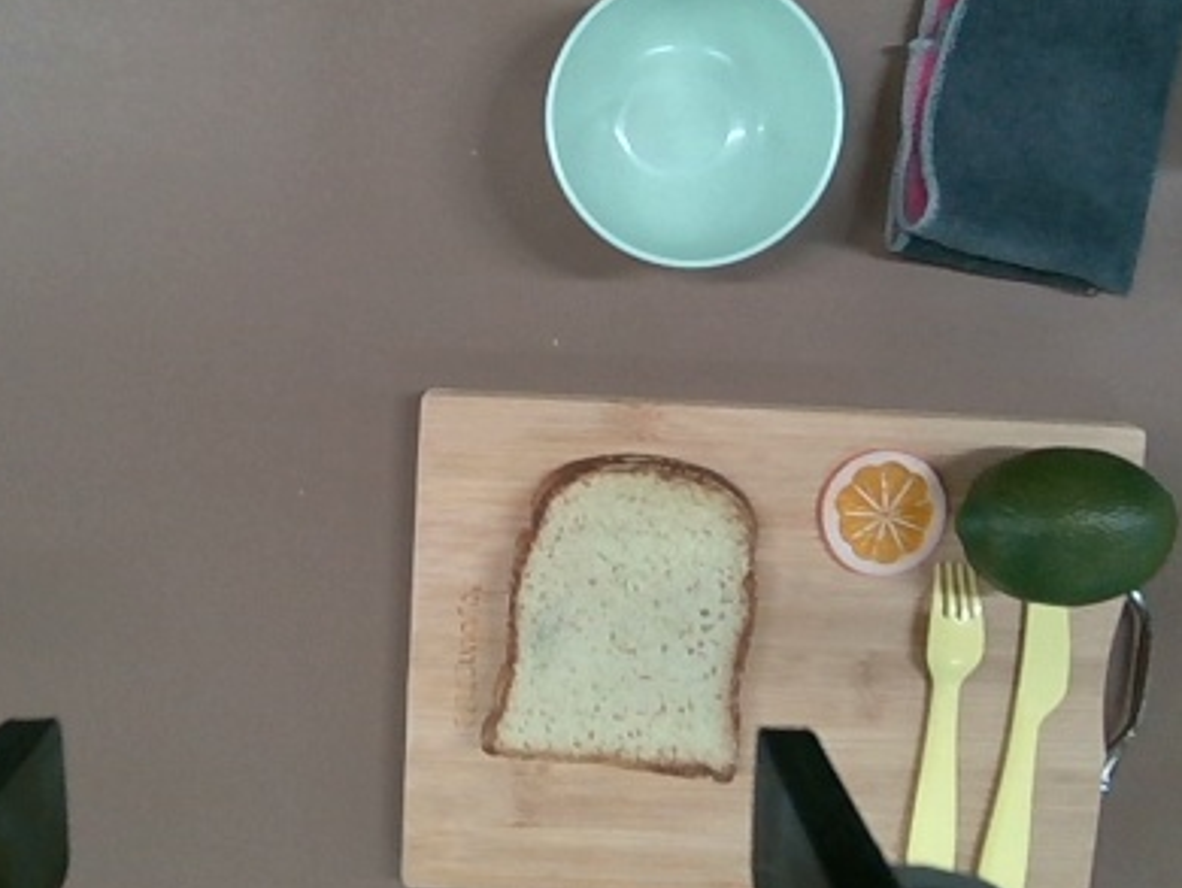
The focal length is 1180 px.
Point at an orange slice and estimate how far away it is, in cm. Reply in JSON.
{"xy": [886, 507], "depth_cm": 52.5}
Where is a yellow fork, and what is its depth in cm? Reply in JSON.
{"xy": [953, 598], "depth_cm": 52.7}
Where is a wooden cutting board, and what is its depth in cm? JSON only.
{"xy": [838, 671], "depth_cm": 54.0}
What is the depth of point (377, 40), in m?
0.518
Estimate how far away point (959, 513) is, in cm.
50.4
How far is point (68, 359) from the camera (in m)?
0.534
